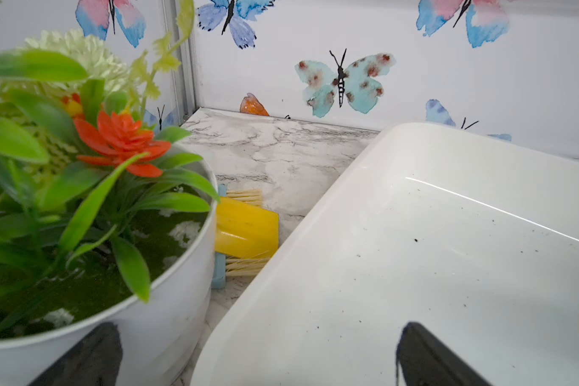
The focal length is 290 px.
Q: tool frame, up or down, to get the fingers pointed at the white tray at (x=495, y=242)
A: Down.
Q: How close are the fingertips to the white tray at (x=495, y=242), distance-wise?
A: Approximately 28.4 cm.
